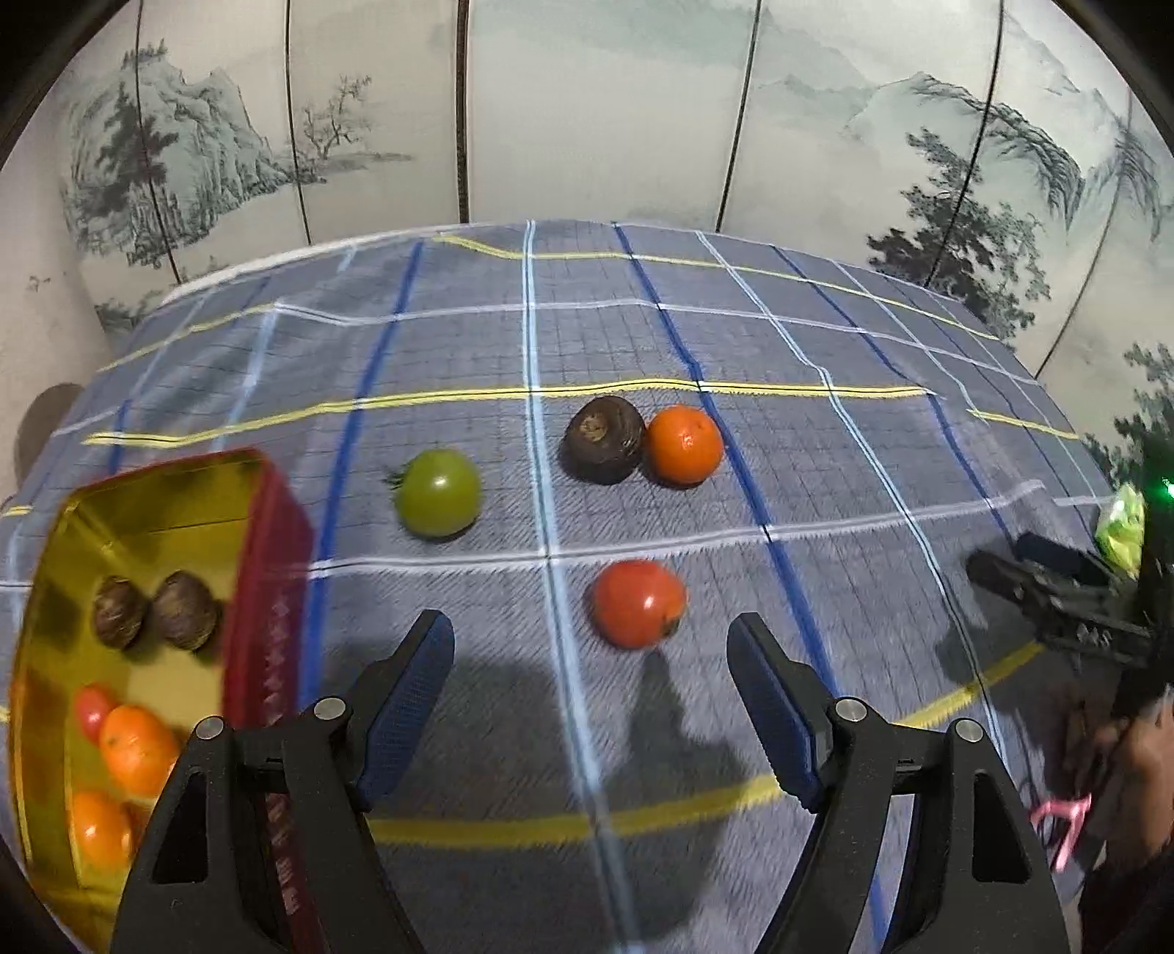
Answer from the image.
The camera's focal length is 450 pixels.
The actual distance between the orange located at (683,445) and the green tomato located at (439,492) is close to 11 cm.
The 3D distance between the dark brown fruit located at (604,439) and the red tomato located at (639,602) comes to 8 cm.
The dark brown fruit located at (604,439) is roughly 4 cm across.
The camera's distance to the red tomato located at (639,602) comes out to 15 cm.
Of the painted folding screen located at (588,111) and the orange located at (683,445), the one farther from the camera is the painted folding screen.
